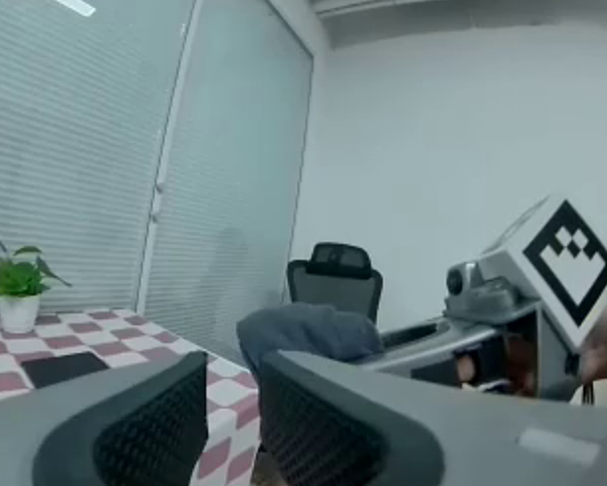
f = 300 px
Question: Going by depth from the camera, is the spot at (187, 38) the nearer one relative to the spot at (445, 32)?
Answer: Yes.

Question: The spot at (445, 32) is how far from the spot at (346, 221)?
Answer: 154.9 cm.

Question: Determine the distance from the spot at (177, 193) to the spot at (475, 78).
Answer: 198.3 cm.

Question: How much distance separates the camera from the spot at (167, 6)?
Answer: 83.8 cm.

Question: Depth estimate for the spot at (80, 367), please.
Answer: 44.5 cm.

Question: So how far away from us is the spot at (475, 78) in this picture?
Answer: 174.7 cm.

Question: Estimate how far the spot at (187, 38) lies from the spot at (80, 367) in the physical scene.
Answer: 116.7 cm.

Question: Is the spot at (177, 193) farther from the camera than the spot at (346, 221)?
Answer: No.

